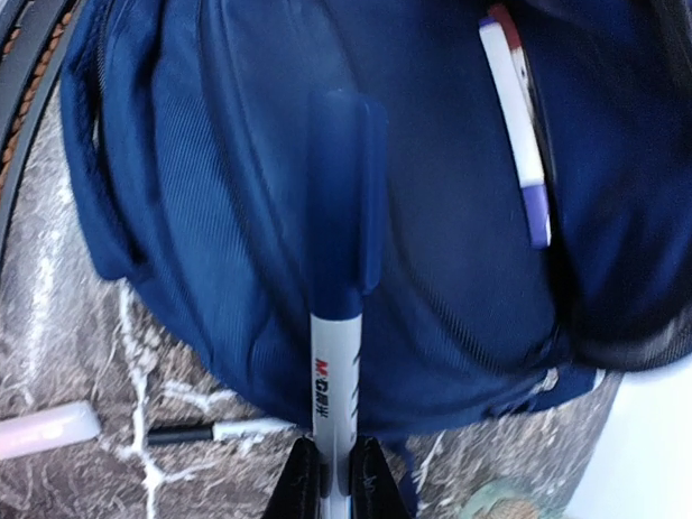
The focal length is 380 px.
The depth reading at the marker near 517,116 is 0.165 m.
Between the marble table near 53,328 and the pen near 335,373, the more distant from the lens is the marble table.
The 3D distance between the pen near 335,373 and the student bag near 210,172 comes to 0.065 m.
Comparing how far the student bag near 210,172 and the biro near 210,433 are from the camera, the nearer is the student bag.
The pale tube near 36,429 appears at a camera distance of 0.153 m.
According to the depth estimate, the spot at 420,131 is 0.151 m from the camera.
